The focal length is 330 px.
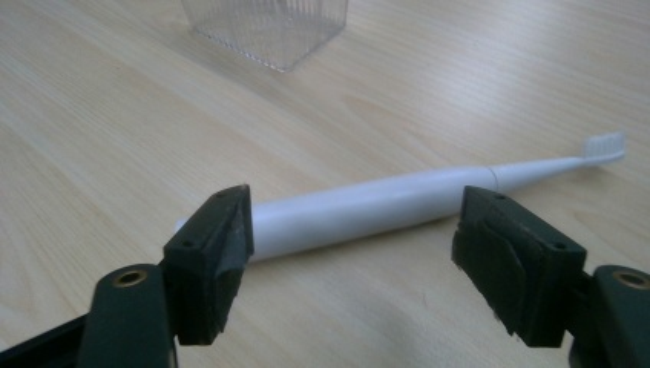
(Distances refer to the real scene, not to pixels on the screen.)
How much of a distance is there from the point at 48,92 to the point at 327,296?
0.763ft

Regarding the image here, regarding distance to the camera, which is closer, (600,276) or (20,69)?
(600,276)

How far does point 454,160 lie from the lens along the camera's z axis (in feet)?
0.620

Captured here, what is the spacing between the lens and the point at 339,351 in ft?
0.441

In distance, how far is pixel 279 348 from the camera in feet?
0.443

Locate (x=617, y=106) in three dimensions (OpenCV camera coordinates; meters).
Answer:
(0.188, -0.050, 0.213)

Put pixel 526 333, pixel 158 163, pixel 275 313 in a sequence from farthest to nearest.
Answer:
1. pixel 158 163
2. pixel 275 313
3. pixel 526 333

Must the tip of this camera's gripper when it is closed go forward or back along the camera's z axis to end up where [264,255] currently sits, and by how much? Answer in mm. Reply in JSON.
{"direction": "forward", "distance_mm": 37}

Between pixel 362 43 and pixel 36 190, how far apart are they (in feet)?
0.748

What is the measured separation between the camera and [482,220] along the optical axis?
8.7 cm

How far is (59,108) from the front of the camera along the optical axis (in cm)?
21.6

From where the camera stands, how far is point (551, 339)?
7.0 cm

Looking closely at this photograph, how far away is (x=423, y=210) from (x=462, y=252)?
0.060 metres

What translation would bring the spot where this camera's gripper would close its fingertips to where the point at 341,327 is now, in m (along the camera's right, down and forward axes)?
(-0.002, 0.054, 0.027)

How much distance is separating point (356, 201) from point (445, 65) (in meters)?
0.148

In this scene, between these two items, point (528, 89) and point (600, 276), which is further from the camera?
point (528, 89)

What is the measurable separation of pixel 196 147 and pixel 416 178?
126 mm

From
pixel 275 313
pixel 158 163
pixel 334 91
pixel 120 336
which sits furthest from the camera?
pixel 334 91

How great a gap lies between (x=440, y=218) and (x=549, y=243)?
0.098m

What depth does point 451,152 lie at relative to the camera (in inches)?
7.56

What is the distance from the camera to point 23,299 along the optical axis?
0.482ft

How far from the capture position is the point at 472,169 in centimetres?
16.0

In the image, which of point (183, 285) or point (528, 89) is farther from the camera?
point (528, 89)

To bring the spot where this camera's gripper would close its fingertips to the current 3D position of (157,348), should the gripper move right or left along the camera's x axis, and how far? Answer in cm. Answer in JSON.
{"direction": "left", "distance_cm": 3.3}

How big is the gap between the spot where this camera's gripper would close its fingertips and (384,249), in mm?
56

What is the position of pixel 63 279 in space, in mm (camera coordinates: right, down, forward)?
(-120, 44, 152)

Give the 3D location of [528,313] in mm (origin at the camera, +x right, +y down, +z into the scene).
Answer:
(43, 28, 70)
